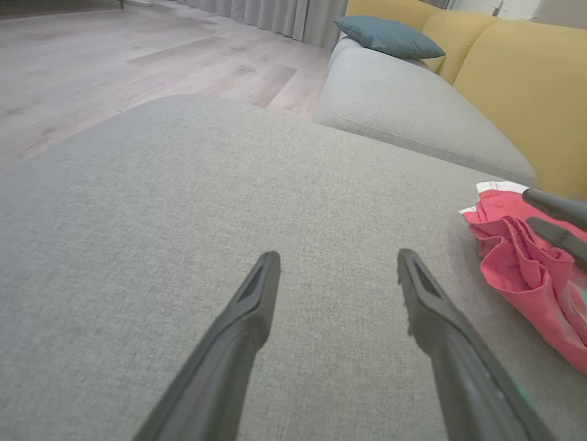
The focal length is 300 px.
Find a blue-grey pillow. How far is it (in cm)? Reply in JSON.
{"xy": [389, 37], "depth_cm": 149.8}
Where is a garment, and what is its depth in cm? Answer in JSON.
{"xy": [569, 307], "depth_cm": 20.3}
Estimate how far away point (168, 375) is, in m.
0.152
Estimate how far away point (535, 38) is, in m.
0.962
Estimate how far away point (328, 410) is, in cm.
16.1
